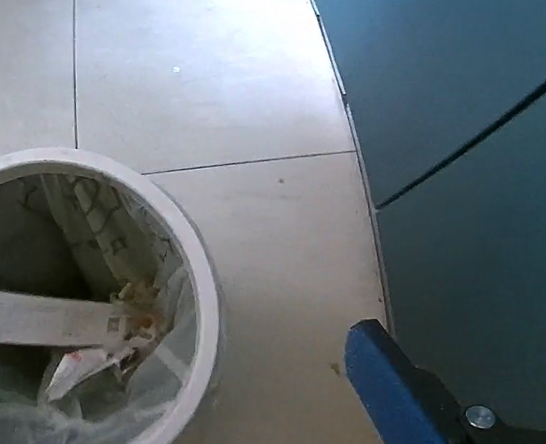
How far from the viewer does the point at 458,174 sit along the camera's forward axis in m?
0.331

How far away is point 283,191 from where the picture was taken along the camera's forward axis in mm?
562

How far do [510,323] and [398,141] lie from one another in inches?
8.33

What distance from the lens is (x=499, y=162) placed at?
278 millimetres

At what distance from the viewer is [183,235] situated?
0.886 feet

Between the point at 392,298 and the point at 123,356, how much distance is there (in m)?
0.291

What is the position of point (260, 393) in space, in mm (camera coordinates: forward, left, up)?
(507, 7, -207)

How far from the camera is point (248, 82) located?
0.585m

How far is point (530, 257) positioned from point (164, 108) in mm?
471

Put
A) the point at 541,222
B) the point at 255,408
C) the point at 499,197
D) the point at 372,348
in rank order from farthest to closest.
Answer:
the point at 255,408, the point at 499,197, the point at 541,222, the point at 372,348

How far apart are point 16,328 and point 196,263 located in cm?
18.8

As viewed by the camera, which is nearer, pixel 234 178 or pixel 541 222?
pixel 541 222

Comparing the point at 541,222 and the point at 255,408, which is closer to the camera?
the point at 541,222

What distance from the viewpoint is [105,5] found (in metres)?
0.578

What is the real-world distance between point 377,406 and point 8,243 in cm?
33.9

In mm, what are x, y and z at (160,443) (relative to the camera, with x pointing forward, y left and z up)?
(247, 64, -141)

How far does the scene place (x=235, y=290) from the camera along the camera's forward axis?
1.728ft

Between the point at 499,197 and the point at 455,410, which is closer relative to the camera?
the point at 455,410

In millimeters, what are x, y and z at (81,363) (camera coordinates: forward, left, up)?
(347, 163, -128)

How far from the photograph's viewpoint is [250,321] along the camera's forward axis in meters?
0.522

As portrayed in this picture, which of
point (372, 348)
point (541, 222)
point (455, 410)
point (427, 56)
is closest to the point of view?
point (455, 410)

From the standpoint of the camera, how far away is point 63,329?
357 millimetres

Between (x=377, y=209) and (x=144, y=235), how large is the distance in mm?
277
